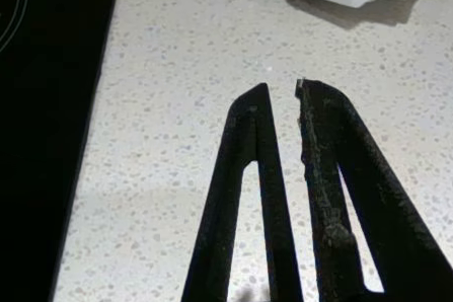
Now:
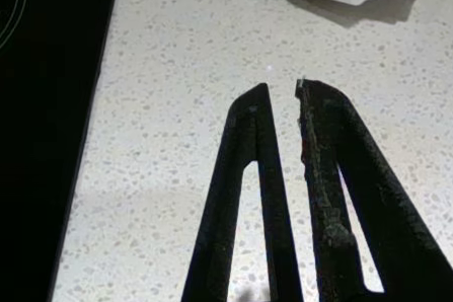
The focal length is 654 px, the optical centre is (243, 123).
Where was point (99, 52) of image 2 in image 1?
[100, 54]
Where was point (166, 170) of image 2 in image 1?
[167, 172]
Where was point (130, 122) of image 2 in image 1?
[130, 124]
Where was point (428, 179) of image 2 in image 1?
[427, 181]
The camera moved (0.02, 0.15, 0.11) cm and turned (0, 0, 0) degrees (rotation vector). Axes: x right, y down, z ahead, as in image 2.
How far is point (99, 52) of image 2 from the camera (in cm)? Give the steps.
Same point in image 1: (100, 54)
Lens distortion: small
With the camera's turn undone = (100, 54) rotated by (0, 0, 0) degrees = (100, 54)
Disparity in y = 54 − 52 = 2 px, too small to triangulate
Depth ≈ 41.6 cm
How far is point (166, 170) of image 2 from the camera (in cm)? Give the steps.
Same point in image 1: (167, 172)
Lens distortion: small
With the camera's turn undone = (167, 172) rotated by (0, 0, 0) degrees = (167, 172)
Disparity in y = 172 − 170 = 2 px, too small to triangulate
Depth ≈ 36.5 cm
